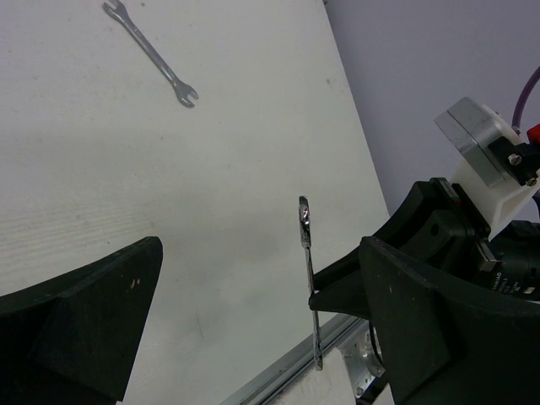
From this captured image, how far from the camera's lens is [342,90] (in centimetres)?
77.2

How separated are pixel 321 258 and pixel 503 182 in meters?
0.39

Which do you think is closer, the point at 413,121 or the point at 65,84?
the point at 65,84

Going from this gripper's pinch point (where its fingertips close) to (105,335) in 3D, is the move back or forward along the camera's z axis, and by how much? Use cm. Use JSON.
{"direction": "back", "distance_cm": 5.0}

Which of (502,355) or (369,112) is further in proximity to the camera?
(369,112)

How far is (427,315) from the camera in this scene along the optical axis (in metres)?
0.09

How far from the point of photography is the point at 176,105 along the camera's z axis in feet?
1.35

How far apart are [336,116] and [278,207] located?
12.62 inches

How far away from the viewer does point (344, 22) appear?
846 millimetres

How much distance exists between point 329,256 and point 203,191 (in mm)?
265

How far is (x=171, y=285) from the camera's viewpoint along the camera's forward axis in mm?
350

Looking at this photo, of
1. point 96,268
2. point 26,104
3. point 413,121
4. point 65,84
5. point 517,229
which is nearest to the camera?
point 96,268

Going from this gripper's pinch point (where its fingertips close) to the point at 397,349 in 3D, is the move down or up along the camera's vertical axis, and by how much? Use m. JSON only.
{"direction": "down", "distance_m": 0.030}

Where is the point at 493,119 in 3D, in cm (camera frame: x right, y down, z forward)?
(11.7, -4.7, 17.3)

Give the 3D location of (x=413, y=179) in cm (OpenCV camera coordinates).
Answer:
(33.9, -6.7, 79.0)

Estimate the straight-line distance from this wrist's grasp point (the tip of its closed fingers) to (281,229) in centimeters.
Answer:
35.0

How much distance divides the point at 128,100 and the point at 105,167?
8.7 cm

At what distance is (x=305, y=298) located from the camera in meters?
0.50

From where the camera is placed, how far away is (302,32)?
0.71 m

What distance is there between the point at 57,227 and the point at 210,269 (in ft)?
0.54

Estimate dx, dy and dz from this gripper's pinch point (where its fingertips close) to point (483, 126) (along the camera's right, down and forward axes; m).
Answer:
(0.119, -0.060, 0.025)

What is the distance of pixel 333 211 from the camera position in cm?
61.5

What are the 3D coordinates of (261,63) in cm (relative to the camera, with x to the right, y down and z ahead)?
(-1.8, -24.8, 56.8)

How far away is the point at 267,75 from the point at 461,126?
1.452 ft

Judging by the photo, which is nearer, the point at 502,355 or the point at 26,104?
the point at 502,355

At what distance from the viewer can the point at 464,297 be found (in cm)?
7.7

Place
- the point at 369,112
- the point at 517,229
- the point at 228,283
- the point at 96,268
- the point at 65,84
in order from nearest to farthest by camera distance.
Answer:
the point at 96,268, the point at 517,229, the point at 65,84, the point at 228,283, the point at 369,112
